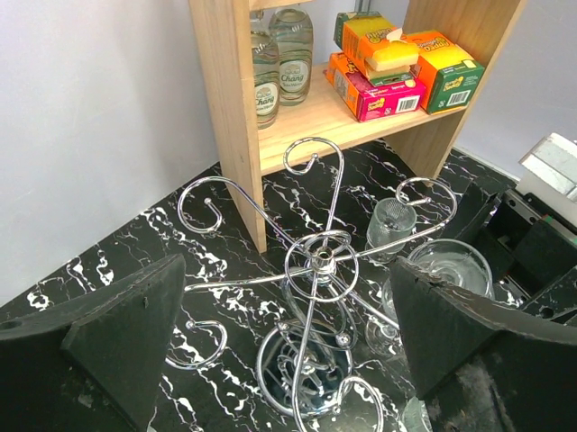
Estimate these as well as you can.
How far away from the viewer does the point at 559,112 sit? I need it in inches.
26.4 inches
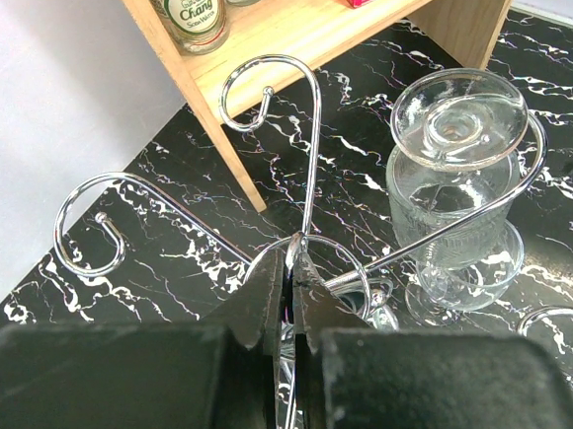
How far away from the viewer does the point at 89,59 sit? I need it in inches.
19.0 inches
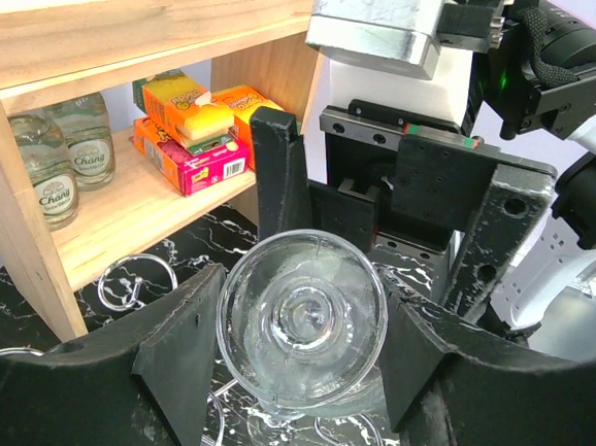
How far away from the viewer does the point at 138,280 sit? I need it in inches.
26.8 inches
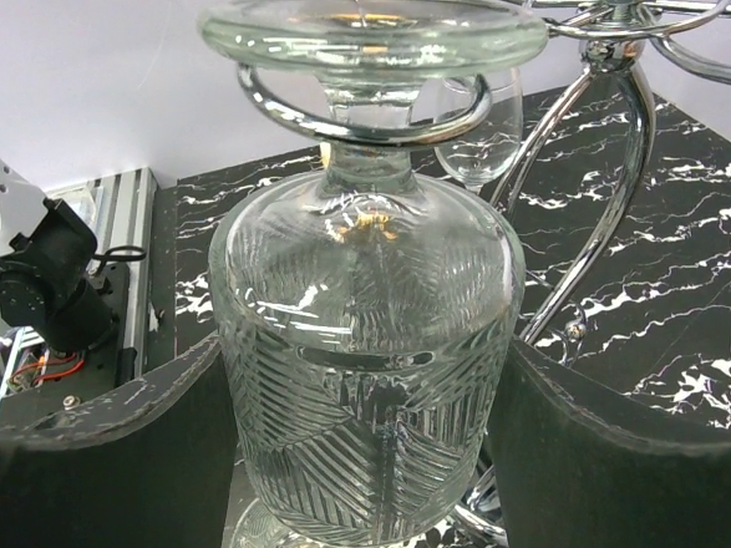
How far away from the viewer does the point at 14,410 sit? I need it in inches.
17.6 inches
